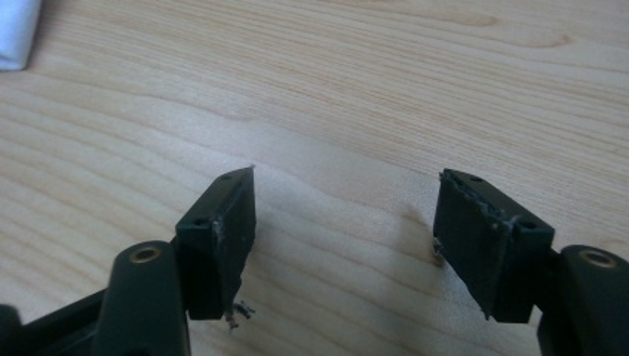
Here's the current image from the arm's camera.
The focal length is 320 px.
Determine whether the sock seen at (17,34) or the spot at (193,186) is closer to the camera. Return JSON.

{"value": "spot at (193,186)"}

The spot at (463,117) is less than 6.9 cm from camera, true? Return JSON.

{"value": false}

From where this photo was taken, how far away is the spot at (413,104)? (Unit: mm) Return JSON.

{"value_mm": 131}

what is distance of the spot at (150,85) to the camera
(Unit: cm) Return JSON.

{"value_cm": 13.4}

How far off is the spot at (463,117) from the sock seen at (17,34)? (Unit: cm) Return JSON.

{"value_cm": 18.9}

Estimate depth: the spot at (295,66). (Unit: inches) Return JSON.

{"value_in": 5.5}

